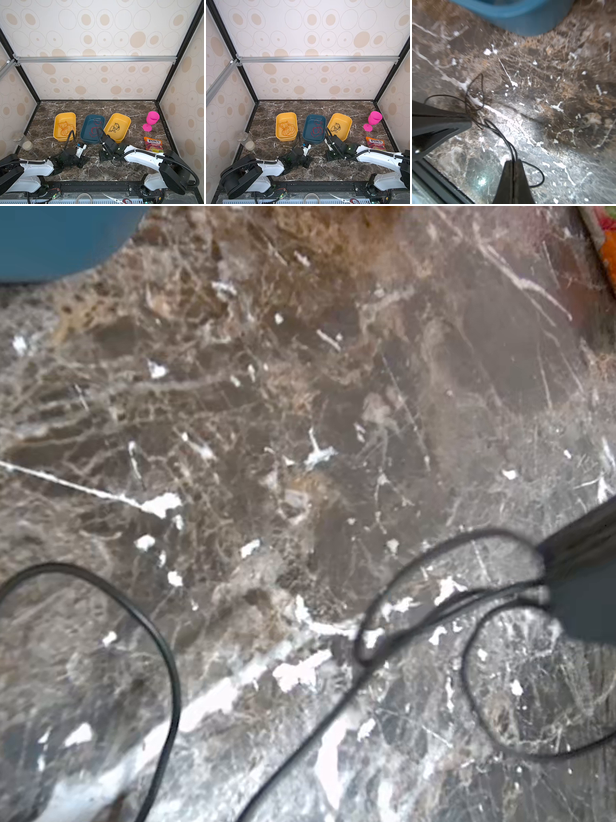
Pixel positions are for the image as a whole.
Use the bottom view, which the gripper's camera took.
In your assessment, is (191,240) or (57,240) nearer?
(57,240)

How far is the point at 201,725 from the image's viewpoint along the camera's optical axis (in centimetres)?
11.3

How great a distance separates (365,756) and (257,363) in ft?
0.350

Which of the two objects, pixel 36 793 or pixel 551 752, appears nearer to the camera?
pixel 36 793

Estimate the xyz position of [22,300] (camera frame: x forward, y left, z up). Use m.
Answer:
(0.116, 0.065, 0.045)

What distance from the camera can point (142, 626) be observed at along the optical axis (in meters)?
0.111

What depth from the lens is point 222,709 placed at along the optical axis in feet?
0.387

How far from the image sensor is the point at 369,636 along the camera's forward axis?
6.16 inches

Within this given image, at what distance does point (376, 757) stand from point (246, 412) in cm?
9.5

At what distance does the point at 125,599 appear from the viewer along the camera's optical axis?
11.0 cm

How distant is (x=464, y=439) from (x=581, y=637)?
116mm

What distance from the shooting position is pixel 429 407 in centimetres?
21.3

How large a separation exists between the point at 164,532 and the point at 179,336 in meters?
0.053

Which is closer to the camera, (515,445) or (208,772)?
(208,772)

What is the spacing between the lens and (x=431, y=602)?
179 millimetres

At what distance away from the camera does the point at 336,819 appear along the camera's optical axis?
130 mm

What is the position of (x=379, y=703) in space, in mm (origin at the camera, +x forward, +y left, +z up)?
(151, -19, -50)
